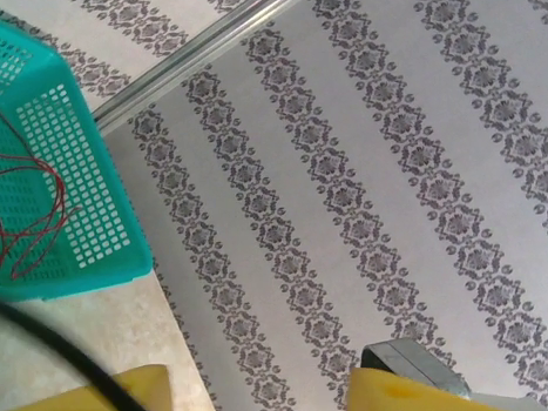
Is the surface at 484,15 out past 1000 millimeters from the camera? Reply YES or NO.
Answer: NO
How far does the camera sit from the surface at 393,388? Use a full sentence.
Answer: The distance between the lens and the surface at 393,388 is 81 millimeters.
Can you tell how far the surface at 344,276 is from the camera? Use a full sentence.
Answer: The distance from the camera to the surface at 344,276 is 759 millimeters.
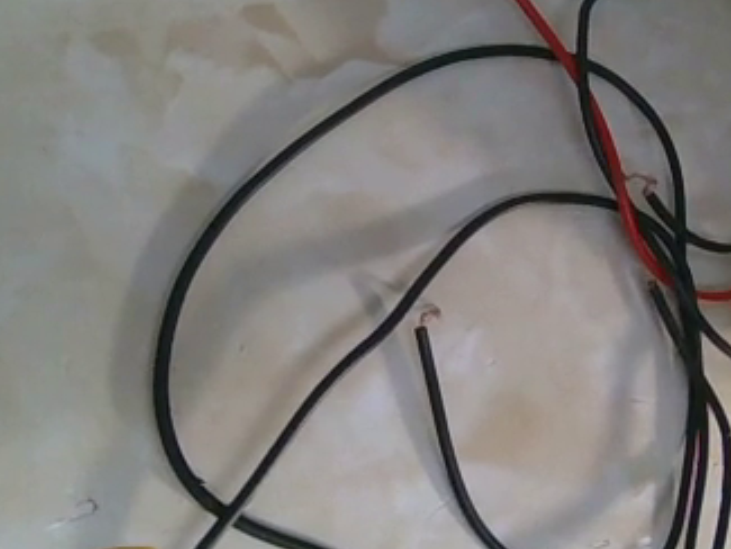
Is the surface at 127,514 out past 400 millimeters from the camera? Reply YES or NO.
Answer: NO
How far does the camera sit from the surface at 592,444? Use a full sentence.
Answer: The distance between the lens and the surface at 592,444 is 246 millimeters.
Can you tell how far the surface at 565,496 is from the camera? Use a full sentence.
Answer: The distance from the camera to the surface at 565,496 is 240 millimeters.
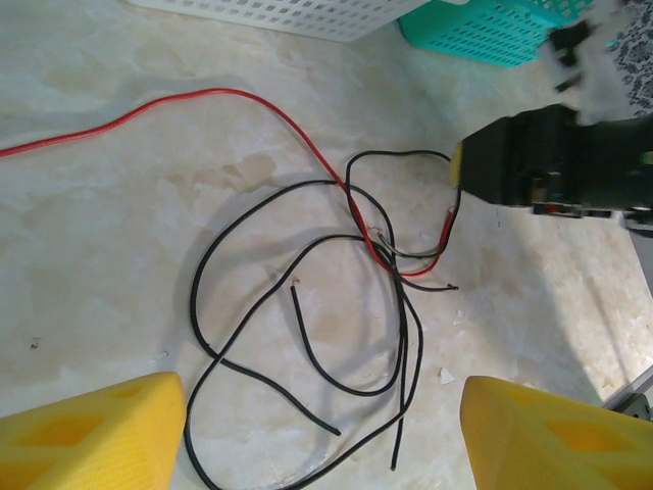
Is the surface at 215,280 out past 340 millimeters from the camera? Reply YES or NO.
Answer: NO
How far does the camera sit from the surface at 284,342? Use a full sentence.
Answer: The distance between the lens and the surface at 284,342 is 251 millimeters.
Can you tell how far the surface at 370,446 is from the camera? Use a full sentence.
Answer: The distance from the camera to the surface at 370,446 is 266 millimeters.
